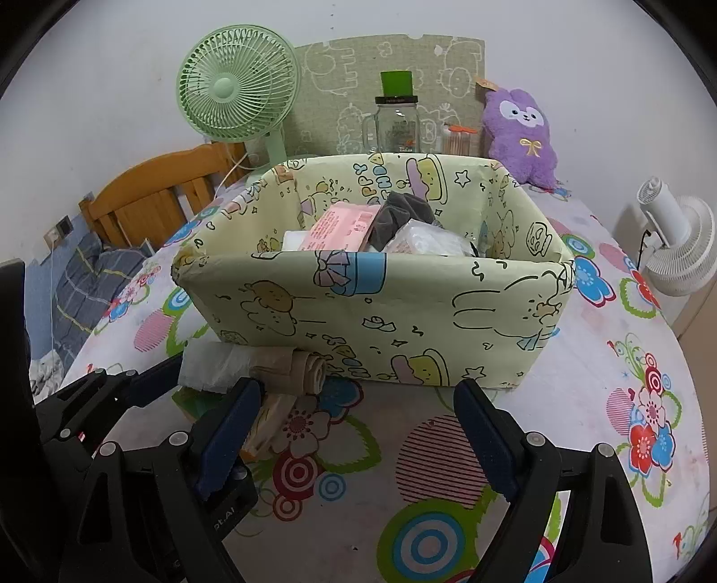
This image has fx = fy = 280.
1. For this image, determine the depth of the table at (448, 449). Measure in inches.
approximately 5.4 inches
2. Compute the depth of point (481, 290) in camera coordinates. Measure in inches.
approximately 3.9 inches
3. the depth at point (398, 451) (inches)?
approximately 5.6 inches
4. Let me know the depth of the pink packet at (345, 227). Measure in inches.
approximately 7.4 inches
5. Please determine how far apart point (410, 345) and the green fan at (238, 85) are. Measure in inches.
approximately 16.8 inches
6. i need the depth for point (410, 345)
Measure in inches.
approximately 5.2 inches
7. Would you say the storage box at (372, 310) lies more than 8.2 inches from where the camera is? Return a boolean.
false
